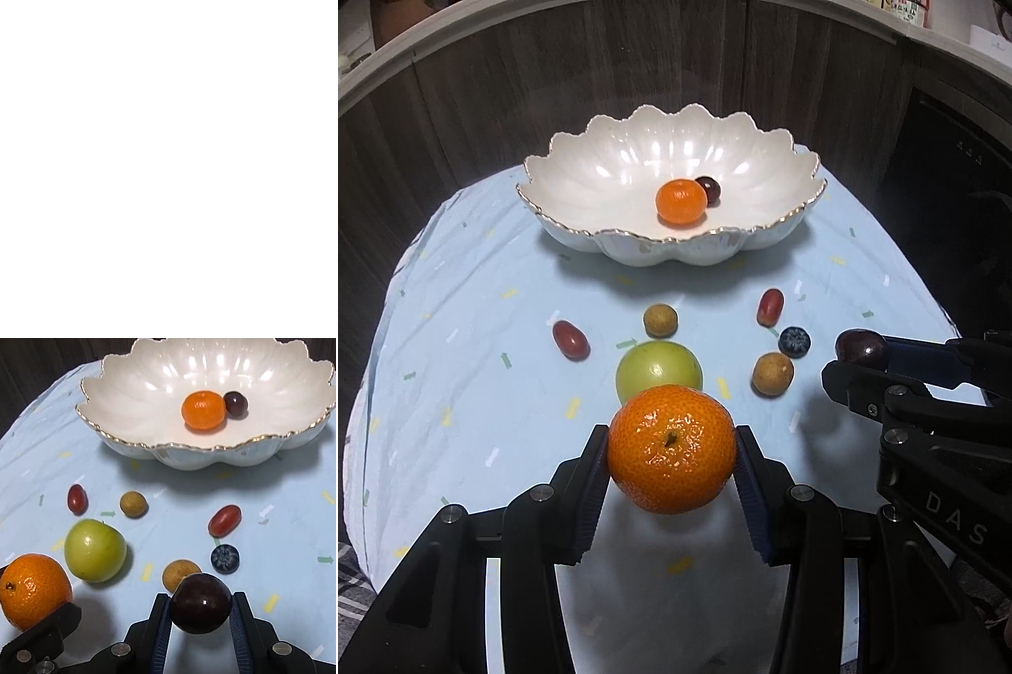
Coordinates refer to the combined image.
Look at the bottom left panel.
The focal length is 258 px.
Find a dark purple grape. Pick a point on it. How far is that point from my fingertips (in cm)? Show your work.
Where the fingertips would meet: at (202, 603), depth ~ 12.9 cm
Dark purple grape: at (200, 603), depth ~ 10.7 cm
Forward = object depth - fingertip depth = 10.7 - 12.9 = -2.2 cm
Right of the fingertips ~ -0.1 cm
Down from the fingertips ~ -0.6 cm
Distance = sqrt(forward**2 + right**2 + down**2) = sqrt((-2.2)**2 + (-0.1)**2 + (-0.6)**2) = 2.3 cm
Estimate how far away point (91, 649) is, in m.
0.170
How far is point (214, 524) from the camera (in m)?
0.203
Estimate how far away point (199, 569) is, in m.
0.181
